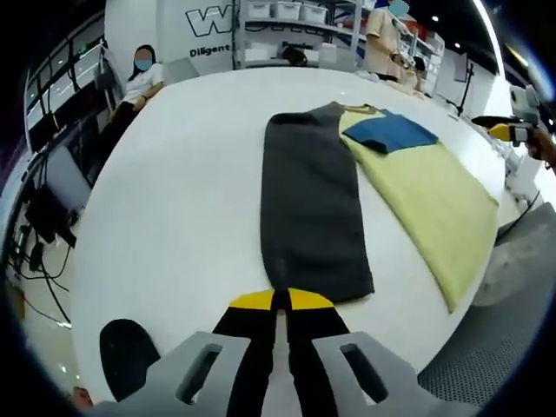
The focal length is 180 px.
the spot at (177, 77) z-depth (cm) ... 122
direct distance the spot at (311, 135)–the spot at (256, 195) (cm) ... 13
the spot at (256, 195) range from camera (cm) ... 19
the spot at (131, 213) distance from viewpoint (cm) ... 16
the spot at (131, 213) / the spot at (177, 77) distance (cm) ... 183
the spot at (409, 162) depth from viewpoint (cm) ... 25
